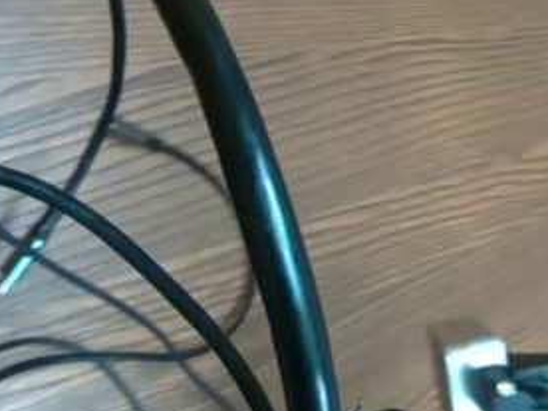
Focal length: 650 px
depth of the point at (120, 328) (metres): 0.385
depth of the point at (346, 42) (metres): 0.513
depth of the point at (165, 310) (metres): 0.402
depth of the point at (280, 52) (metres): 0.476
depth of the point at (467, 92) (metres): 0.591
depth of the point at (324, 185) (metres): 0.482
